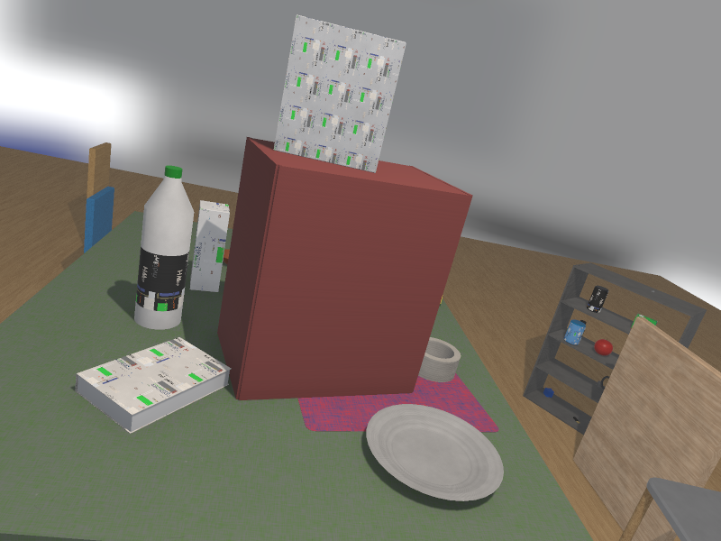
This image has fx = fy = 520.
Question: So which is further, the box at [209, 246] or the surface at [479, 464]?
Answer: box at [209, 246]

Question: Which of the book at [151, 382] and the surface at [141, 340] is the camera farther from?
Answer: surface at [141, 340]

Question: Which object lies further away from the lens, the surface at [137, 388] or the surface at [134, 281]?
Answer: surface at [134, 281]

